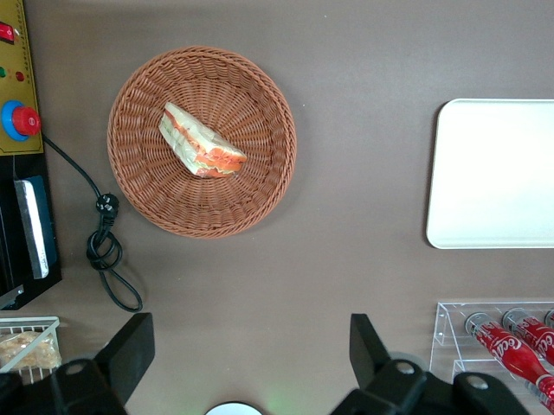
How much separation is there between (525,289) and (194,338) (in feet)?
2.14

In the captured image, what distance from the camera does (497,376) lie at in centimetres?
68.9

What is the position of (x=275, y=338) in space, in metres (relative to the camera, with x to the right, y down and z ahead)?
(-0.007, 0.247, 0.655)

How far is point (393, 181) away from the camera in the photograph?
595 millimetres

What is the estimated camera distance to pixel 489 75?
56.1 cm

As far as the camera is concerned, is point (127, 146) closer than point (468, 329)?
Yes

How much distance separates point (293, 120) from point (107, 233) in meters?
0.38

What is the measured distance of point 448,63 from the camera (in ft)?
1.82

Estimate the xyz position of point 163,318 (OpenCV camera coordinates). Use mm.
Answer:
(-222, 204, 638)

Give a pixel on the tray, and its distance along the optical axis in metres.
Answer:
[493,173], 0.596 metres

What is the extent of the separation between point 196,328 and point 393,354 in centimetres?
39.3

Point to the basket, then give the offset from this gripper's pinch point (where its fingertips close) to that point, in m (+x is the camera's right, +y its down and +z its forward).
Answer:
(243, 95), offset (-0.046, -0.241, 0.378)

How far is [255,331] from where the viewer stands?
0.65 metres

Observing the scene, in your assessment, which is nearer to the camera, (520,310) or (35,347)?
(35,347)

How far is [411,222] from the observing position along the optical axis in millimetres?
612

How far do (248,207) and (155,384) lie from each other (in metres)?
0.42

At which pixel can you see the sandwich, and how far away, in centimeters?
[202, 143], 45.5 centimeters

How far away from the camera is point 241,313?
0.64 metres

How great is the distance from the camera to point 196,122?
485mm

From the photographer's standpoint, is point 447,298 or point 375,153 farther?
point 447,298
